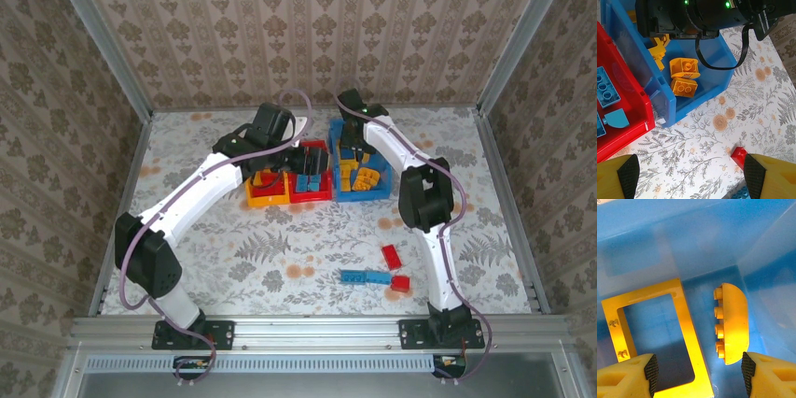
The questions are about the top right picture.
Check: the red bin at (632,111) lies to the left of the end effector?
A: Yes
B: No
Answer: A
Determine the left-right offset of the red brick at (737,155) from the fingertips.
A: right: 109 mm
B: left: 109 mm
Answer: A
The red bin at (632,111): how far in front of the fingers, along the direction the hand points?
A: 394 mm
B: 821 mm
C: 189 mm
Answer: C
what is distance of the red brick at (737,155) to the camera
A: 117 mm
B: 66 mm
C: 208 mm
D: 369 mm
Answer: D
